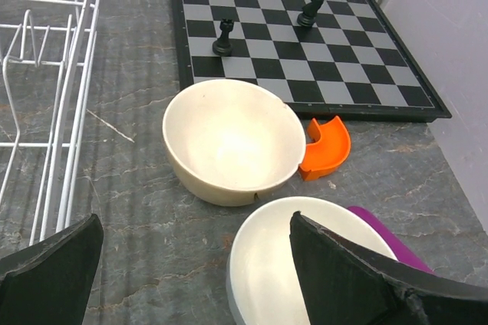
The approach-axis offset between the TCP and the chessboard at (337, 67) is 28.3 cm.
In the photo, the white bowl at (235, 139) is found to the right of the gripper.
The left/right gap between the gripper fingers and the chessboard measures 17.0 cm to the right.
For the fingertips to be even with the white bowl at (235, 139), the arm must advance 15.4 cm.
